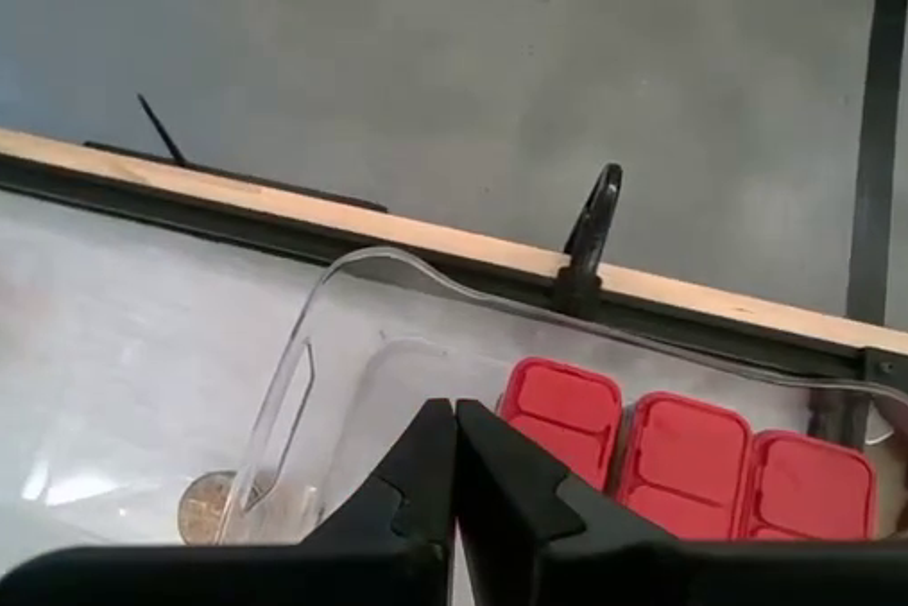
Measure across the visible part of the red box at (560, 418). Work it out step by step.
Physical span ≈ 4.9 cm
Endpoints: (501, 399), (615, 437)
Span in the image = √((615 - 501)² + (437 - 399)²) = 120 px
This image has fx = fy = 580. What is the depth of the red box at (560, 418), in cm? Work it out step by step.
Distance from the camera = focal length × physical span / span in the image = 580 × 4.9 / 120 = 23.7 cm
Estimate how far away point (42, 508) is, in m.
0.336
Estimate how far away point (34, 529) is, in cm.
33.3
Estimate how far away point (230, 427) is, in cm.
34.3
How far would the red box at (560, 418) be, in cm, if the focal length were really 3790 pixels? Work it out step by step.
Distance from the camera = focal length × physical span / span in the image = 3790 × 4.9 / 120 = 154.8 cm
